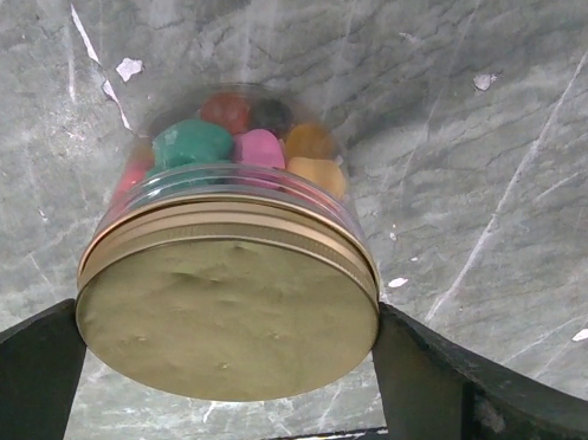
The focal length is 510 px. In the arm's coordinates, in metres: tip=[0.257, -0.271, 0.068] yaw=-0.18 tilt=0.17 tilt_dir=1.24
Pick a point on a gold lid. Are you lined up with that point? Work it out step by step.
Gold lid: at (226, 306)
Spot straight below the gripper: (227, 310)
Error right in the picture: about 0.000 m
Error up in the picture: about 0.015 m
Picture right, in the arm's axes = (cos(yaw), sin(yaw)) = (cos(-0.18), sin(-0.18)) = (0.984, -0.179)
Picture up, in the arm's axes = (-sin(yaw), cos(yaw)) = (0.179, 0.984)
Move = error right * picture right + error up * picture up = 0.000 * (0.984, -0.179) + 0.015 * (0.179, 0.984) = (0.003, 0.015) m
Goal = tip + move = (0.257, -0.271) + (0.003, 0.015) = (0.260, -0.256) m
Length of the move = sqrt(0.003^2 + 0.015^2) = 0.015 m
Lined up (within 0.02 m)? 0.015 < 0.02, so yes
